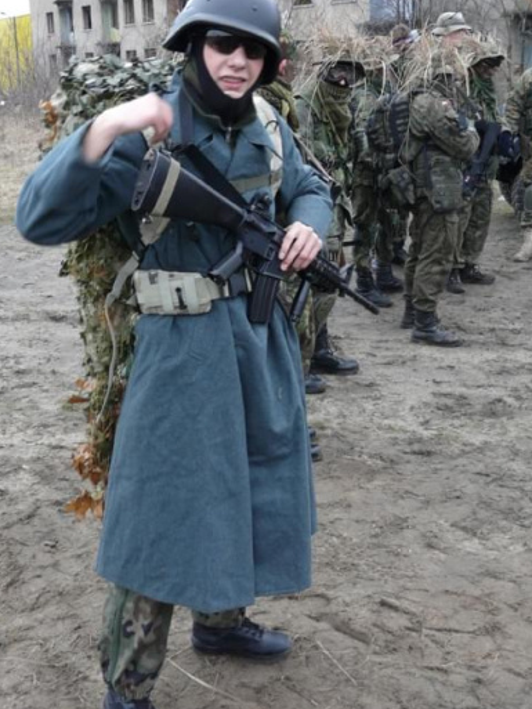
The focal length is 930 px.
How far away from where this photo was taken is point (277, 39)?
2.33 metres

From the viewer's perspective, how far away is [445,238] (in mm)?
6239

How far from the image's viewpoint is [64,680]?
2925 millimetres

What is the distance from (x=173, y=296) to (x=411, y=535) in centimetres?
193

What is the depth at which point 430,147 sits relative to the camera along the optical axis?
620cm

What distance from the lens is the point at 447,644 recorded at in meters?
3.11

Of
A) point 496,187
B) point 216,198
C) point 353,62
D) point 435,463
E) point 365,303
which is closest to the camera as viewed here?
point 216,198

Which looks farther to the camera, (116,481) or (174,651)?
(174,651)

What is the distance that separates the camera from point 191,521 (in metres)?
2.32

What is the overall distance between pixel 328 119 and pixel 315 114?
0.10 metres

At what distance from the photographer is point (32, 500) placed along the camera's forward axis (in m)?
4.12

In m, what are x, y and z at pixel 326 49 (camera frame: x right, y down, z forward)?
(0.42, -2.07, 6.20)

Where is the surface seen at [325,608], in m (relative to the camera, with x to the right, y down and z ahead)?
(0.20, 0.88, 3.32)

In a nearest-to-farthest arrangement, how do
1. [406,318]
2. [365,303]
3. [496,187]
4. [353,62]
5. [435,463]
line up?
[365,303] → [435,463] → [353,62] → [406,318] → [496,187]

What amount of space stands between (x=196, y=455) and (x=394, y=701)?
3.59 feet

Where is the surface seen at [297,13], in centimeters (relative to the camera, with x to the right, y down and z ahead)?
(49, -512, 1366)

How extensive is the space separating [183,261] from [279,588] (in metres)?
0.87

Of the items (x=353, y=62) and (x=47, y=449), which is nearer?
(x=47, y=449)

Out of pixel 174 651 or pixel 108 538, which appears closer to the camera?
pixel 108 538

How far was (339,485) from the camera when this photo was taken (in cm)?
426

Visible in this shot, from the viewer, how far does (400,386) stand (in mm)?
5593

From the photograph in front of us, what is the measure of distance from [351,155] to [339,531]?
12.7 ft

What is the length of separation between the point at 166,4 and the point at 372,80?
32.8 metres
